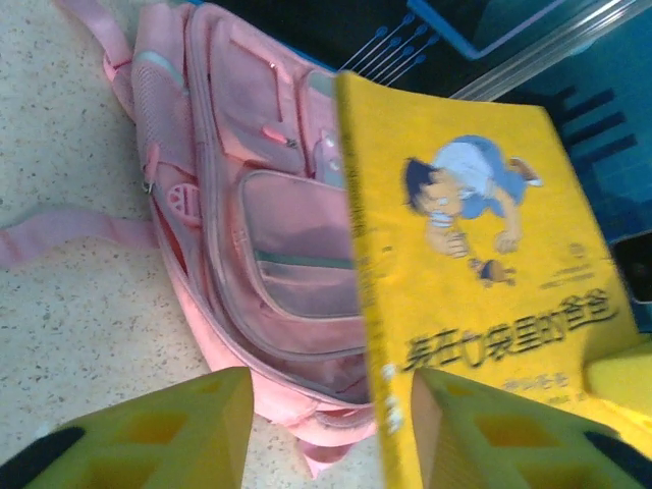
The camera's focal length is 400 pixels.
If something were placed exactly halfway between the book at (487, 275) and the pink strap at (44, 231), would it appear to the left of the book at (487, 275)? yes
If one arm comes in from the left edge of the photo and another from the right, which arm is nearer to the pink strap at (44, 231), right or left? left
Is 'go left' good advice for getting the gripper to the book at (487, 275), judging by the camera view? no
